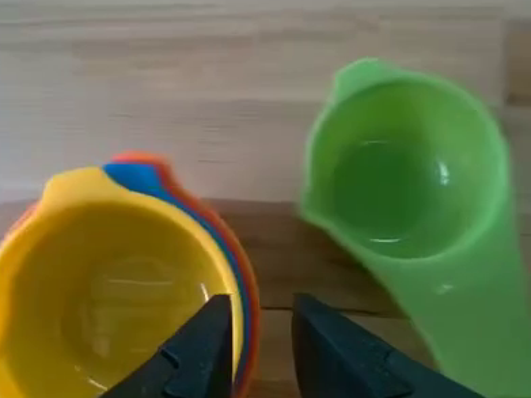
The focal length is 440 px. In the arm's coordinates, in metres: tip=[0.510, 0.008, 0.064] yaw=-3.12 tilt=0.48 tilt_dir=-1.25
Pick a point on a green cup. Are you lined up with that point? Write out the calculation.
Green cup: at (408, 189)
Where the gripper would land: (276, 299)
Error right in the image ≈ 0.052 m
Error up in the image ≈ 0.044 m
Image right, in the arm's axes = (cos(yaw), sin(yaw)) = (cos(-3.12), sin(-3.12)) = (-1.000, -0.022)
Image up, in the arm's axes = (-sin(yaw), cos(yaw)) = (0.022, -1.000)
Move = error right × image right + error up × image up = 0.052 × (-1.000, -0.022) + 0.044 × (0.022, -1.000) = (-0.051, -0.045) m
New position = tip + move = (0.510, 0.008) + (-0.051, -0.045) = (0.459, -0.037) m
Length of the move = √((-0.051)² + (-0.045)²) = 0.068 m
Lined up (within 0.02 m)? 0.068 ≥ 0.02, so no
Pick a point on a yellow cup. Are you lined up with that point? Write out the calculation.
Yellow cup: at (109, 268)
Where the gripper would land: (276, 299)
Error right in the image ≈ -0.054 m
Error up in the image ≈ 0.011 m
Image right, in the arm's axes = (cos(yaw), sin(yaw)) = (cos(-3.12), sin(-3.12)) = (-1.000, -0.022)
Image up, in the arm's axes = (-sin(yaw), cos(yaw)) = (0.022, -1.000)
Move = error right × image right + error up × image up = -0.054 × (-1.000, -0.022) + 0.011 × (0.022, -1.000) = (0.054, -0.010) m
New position = tip + move = (0.510, 0.008) + (0.054, -0.010) = (0.564, -0.002) m
Length of the move = √(0.054² + (-0.010)²) = 0.055 m
Lined up (within 0.02 m)? 0.055 ≥ 0.02, so no
